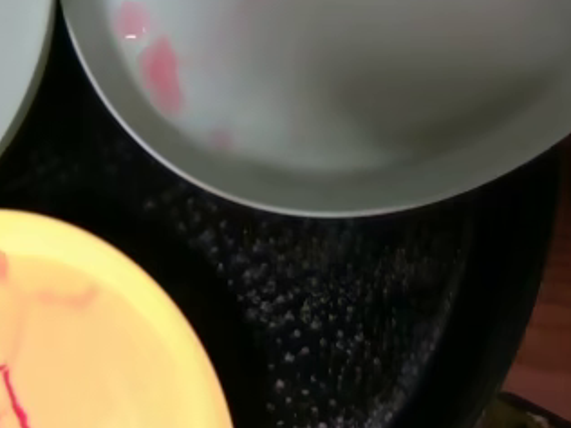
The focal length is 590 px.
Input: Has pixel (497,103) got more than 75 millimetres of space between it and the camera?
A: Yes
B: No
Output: A
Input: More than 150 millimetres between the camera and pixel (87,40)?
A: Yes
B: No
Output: A
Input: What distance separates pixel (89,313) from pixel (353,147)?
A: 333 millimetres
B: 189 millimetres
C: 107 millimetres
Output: C
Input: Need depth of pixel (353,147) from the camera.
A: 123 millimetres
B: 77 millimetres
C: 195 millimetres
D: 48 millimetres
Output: C
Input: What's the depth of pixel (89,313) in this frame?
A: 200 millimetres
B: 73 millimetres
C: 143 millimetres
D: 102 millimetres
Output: A
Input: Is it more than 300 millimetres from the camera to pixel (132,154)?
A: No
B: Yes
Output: A
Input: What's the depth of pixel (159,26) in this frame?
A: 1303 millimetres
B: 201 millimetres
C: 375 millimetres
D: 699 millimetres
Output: B
